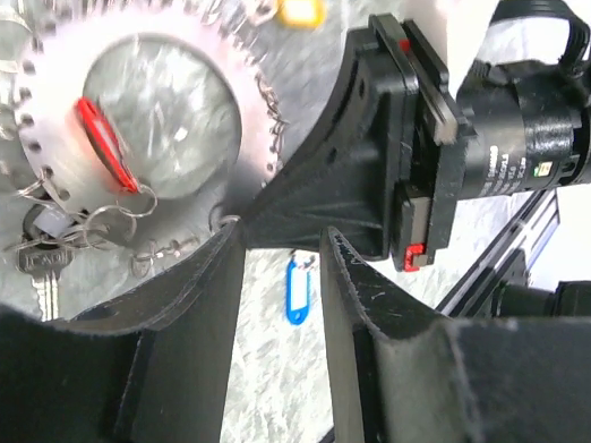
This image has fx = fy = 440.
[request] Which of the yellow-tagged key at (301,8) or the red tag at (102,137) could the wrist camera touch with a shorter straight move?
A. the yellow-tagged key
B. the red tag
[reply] B
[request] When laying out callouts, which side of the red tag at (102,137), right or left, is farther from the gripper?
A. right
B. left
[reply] B
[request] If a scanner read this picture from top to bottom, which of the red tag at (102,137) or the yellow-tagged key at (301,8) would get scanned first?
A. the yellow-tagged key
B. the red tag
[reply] A
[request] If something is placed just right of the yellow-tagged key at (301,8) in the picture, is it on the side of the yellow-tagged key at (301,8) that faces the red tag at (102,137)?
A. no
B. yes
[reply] A
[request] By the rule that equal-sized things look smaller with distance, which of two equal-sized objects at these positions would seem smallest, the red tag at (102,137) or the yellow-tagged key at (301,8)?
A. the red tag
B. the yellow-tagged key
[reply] B
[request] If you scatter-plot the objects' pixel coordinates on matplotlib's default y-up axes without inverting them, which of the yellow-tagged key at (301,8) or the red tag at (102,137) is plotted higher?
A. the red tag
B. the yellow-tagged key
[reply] A
